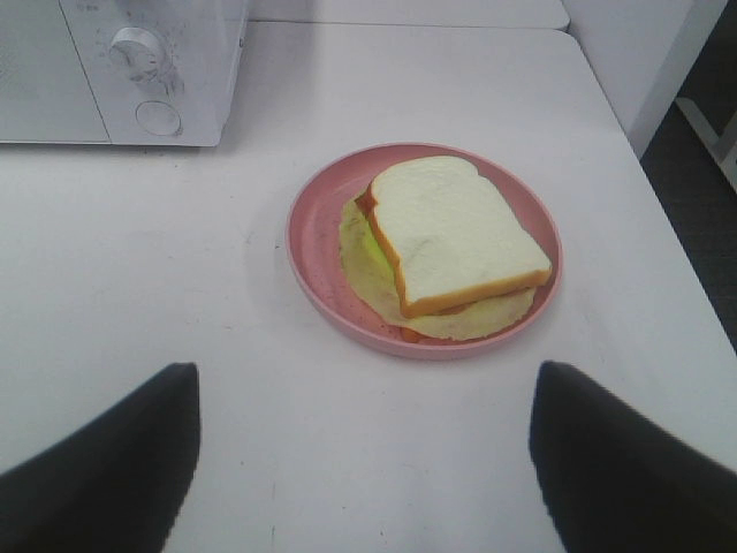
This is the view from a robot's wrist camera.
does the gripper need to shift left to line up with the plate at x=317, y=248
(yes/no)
yes
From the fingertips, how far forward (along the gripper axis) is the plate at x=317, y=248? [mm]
326 mm
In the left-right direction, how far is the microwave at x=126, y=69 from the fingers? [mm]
left by 172 mm
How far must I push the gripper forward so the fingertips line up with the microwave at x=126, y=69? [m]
0.352 m
